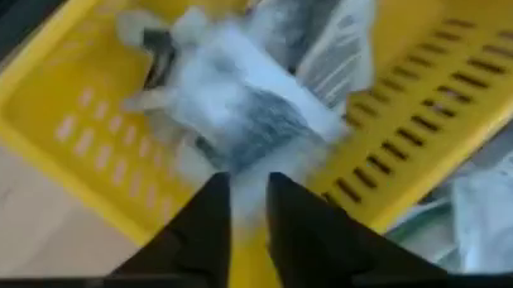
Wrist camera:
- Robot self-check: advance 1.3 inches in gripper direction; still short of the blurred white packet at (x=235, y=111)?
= No.
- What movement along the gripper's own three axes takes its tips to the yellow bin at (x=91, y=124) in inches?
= 1.9 to the left / 0.3 up / 1.1 forward
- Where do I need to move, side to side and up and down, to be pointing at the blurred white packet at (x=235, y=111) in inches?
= 0.1 to the left / 0.6 up
